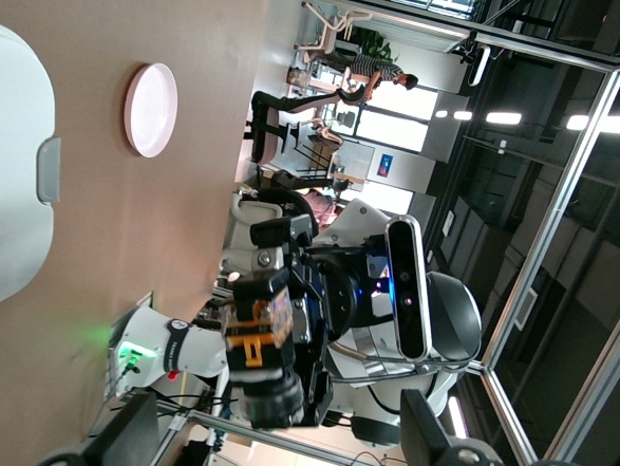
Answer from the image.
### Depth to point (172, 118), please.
around 91.5 cm

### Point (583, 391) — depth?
around 95.4 cm

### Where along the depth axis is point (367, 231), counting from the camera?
around 36.2 cm

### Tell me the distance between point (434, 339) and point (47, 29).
around 61.1 cm

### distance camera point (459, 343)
around 40.7 cm

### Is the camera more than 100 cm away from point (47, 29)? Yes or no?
no

